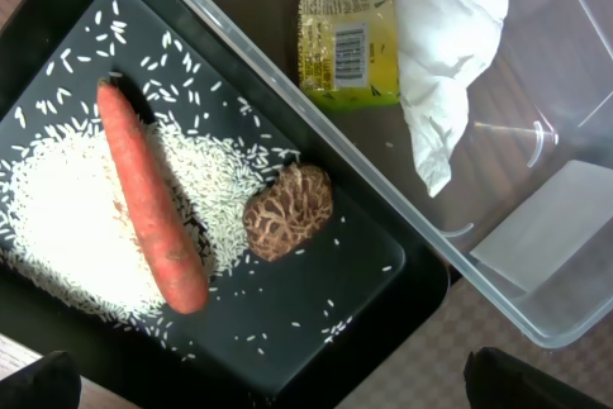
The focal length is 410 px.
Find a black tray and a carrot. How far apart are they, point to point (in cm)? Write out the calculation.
Black tray: pixel (374, 313), depth ≈ 29.7 cm
Carrot: pixel (151, 199), depth ≈ 22.0 cm
Offset across the image ≈ 15.8 cm
Depth offset = 29.7 - 22.0 = 7.7 cm
Straight-line distance = √(offset across the image² + depth offset²) = √(15.8² + 7.7²) = 17.6 cm
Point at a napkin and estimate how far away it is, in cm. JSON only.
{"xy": [442, 61], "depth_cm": 22.5}
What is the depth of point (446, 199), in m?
0.283
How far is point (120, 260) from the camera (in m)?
0.253
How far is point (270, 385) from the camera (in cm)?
30.9
